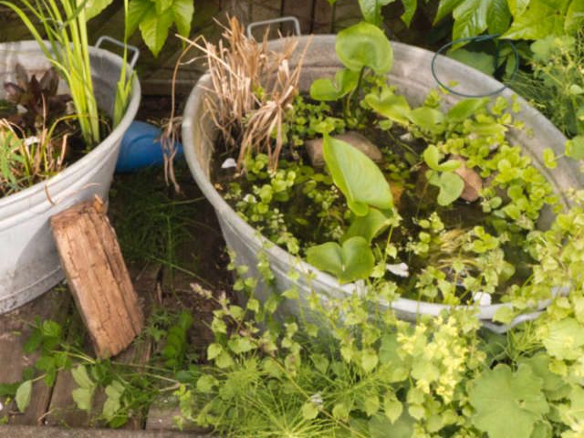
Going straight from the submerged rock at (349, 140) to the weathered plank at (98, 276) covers two feet.
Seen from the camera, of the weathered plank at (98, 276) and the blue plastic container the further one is the blue plastic container.
